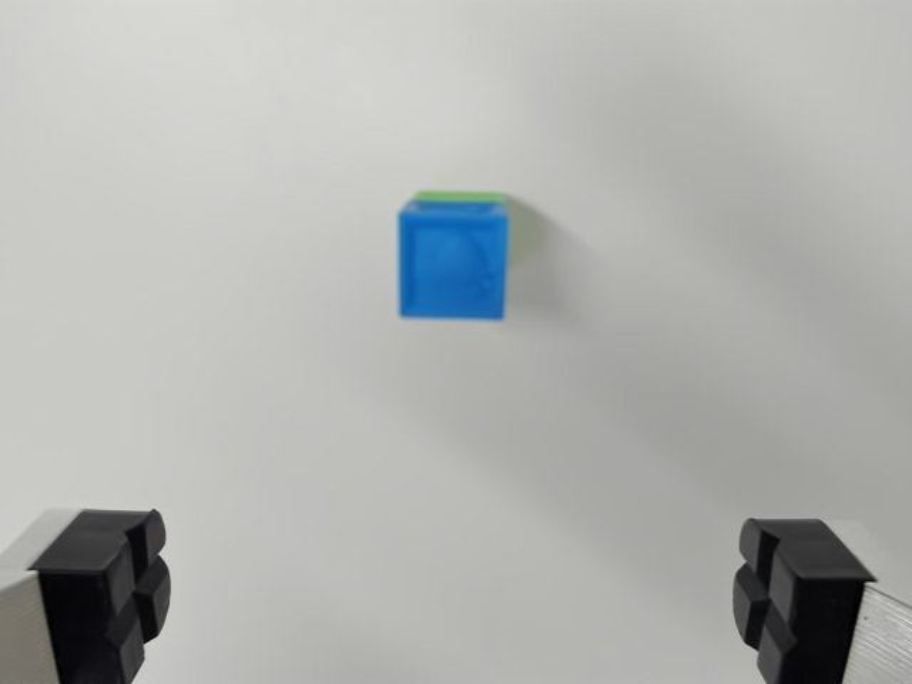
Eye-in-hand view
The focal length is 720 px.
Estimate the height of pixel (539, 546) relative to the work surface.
About 0 centimetres
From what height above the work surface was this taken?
About 46 centimetres
